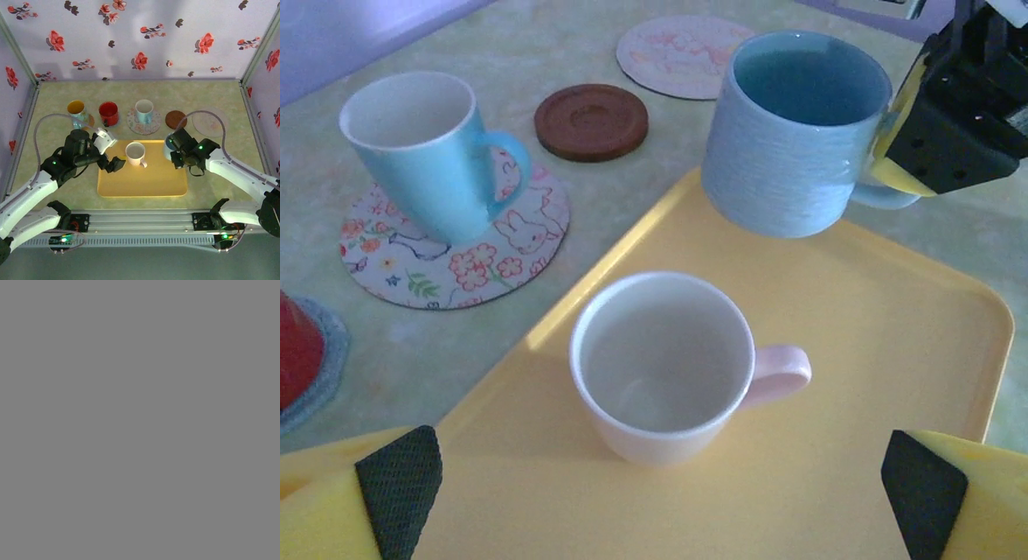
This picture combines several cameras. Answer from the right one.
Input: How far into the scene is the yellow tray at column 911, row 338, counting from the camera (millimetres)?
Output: roughly 321mm
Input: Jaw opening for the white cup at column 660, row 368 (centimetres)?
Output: roughly 8.2cm
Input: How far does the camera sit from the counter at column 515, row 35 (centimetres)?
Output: roughly 54.4cm
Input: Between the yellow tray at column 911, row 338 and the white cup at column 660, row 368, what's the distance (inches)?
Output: roughly 7.1in
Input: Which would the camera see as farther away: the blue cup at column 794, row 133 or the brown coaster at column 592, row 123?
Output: the brown coaster
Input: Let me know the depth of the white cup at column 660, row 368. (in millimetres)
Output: roughly 288mm
